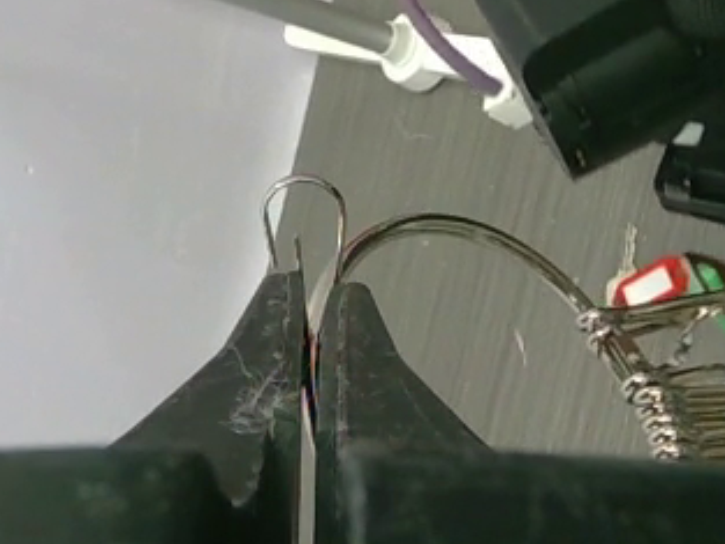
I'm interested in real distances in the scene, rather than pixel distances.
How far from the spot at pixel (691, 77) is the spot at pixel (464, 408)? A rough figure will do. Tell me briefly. I get 17 inches.
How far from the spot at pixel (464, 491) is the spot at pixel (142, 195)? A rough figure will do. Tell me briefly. I get 31 inches.
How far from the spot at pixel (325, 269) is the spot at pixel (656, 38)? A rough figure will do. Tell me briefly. I get 22 inches.
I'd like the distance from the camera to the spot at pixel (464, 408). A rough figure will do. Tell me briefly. About 25 inches from the camera.
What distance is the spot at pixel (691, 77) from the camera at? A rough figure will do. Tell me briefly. Estimated at 10 inches.
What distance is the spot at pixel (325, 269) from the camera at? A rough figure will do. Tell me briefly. Looks like 31 inches.
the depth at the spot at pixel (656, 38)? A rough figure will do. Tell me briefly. Looks like 9 inches.
